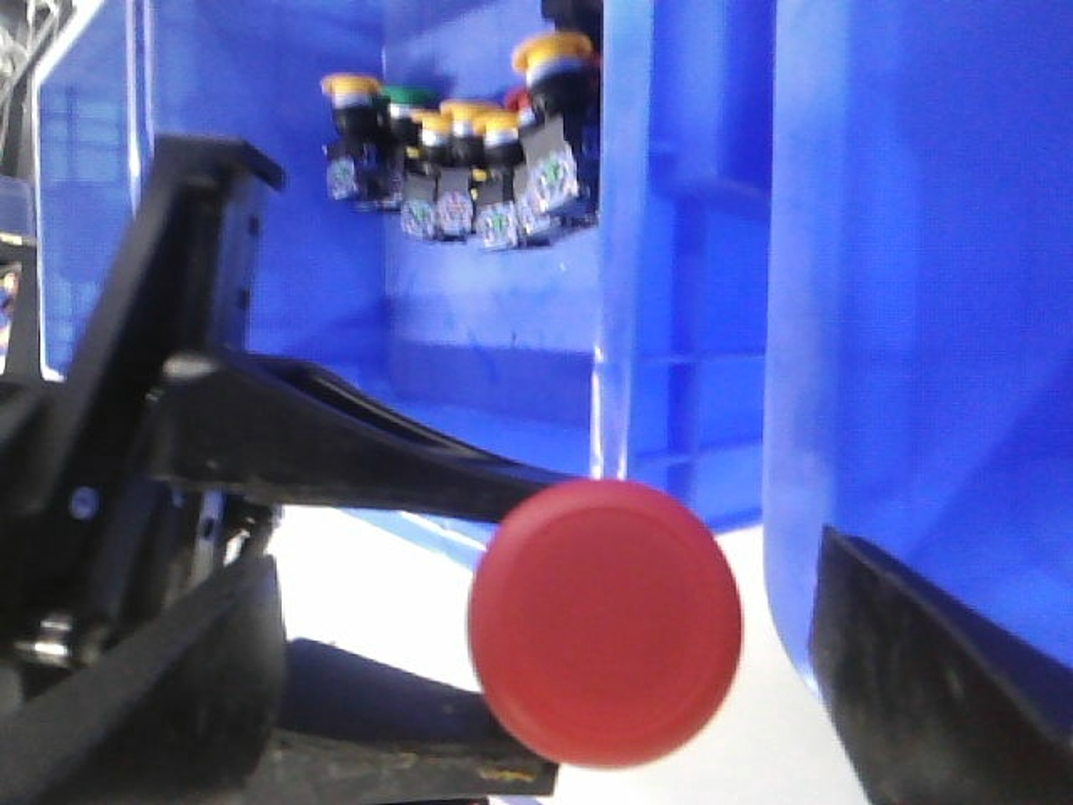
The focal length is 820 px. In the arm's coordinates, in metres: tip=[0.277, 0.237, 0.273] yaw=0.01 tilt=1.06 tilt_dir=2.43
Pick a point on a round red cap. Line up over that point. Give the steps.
Round red cap: pixel (604, 626)
Going straight down, the gripper lands at: (548, 608)
Offset right in the image ~ 0.013 m
Offset up in the image ~ -0.002 m
Image right, in the arm's axes = (cos(yaw), sin(yaw)) = (cos(0.01), sin(0.01)) = (1.000, 0.010)
Image up, in the arm's axes = (-sin(yaw), cos(yaw)) = (-0.010, 1.000)
Move = offset right * image right + offset up * image up = 0.013 * (1.000, 0.010) + (-0.002) * (-0.010, 1.000) = (0.013, -0.002) m
Target = tip + move = (0.277, 0.237) + (0.013, -0.002) = (0.290, 0.235) m
Distance to move = sqrt(0.013**2 + (-0.002)**2) = 0.013 m
Lined up already (within 0.02 m)? 0.013 < 0.02, so yes
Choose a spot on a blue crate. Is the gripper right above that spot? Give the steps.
Blue crate: pixel (671, 252)
Going straight down, the gripper lands at: (548, 608)
Offset right in the image ~ -0.032 m (as if seen from straight overhead; perspective puts the point's pixel right of the landing spot)
Offset up in the image ~ 0.082 m
Image right, in the arm's axes = (cos(yaw), sin(yaw)) = (cos(0.01), sin(0.01)) = (1.000, 0.010)
Image up, in the arm's axes = (-sin(yaw), cos(yaw)) = (-0.010, 1.000)
Move = offset right * image right + offset up * image up = -0.032 * (1.000, 0.010) + 0.082 * (-0.010, 1.000) = (-0.033, 0.082) m
Target = tip + move = (0.277, 0.237) + (-0.033, 0.082) = (0.244, 0.319) m
Distance to move = sqrt((-0.033)**2 + 0.082**2) = 0.088 m
Lined up (within 0.02 m)? 0.088 >= 0.02, so no
